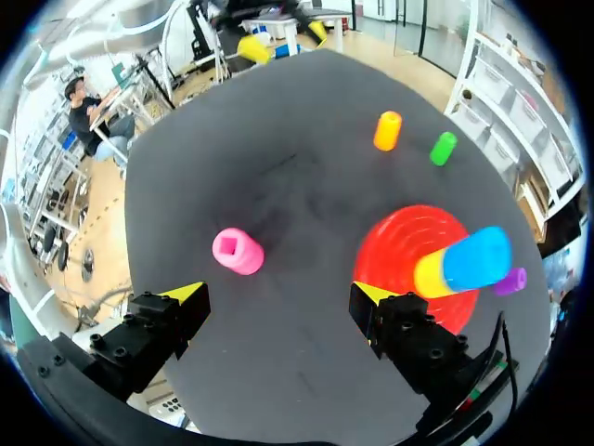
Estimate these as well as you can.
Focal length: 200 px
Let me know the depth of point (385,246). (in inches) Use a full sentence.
In camera coordinates, point (385,246) has a depth of 7.0 in.

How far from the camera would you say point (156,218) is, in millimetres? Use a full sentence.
From where the picture was taken, point (156,218) is about 266 mm away.

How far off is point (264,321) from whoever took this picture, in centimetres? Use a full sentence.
Seen from the camera, point (264,321) lies at a depth of 18.8 cm.

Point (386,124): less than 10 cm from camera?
No.

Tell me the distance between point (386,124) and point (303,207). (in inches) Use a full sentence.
The vector from point (386,124) to point (303,207) has a length of 6.4 in.

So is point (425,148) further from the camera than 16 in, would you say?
No.

